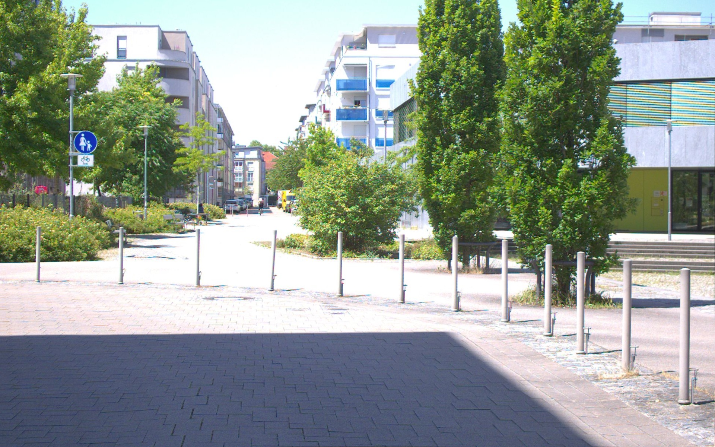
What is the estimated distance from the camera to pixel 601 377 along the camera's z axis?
1090cm

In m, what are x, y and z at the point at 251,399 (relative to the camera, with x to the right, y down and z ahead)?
(-0.76, 1.32, 9.37)

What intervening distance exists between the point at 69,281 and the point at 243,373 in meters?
12.3

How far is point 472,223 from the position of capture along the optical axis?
26000 mm

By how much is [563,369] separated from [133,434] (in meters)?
4.66

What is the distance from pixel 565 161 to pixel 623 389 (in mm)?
7547

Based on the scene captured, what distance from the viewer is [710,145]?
178ft

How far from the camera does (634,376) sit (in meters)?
10.6

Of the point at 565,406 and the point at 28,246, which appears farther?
the point at 28,246

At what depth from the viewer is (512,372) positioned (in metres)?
11.2

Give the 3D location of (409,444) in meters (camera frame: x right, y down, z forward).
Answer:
(0.33, 1.38, 7.89)

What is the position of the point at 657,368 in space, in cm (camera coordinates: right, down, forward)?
(271, 133, 1145)

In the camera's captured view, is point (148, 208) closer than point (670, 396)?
No

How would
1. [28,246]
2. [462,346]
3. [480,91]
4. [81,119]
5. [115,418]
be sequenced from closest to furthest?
[115,418]
[462,346]
[480,91]
[28,246]
[81,119]

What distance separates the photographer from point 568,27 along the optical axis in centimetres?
1727

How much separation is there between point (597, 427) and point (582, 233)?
29.0 feet

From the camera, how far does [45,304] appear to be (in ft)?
59.5

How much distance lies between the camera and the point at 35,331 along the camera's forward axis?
1481 centimetres

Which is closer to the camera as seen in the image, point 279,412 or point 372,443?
point 372,443

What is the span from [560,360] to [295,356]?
2531 mm

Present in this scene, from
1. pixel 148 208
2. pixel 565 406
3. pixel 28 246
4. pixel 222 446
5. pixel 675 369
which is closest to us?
pixel 222 446

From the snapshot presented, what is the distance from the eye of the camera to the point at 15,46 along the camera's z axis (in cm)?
3902

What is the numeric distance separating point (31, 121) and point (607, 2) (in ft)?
84.6
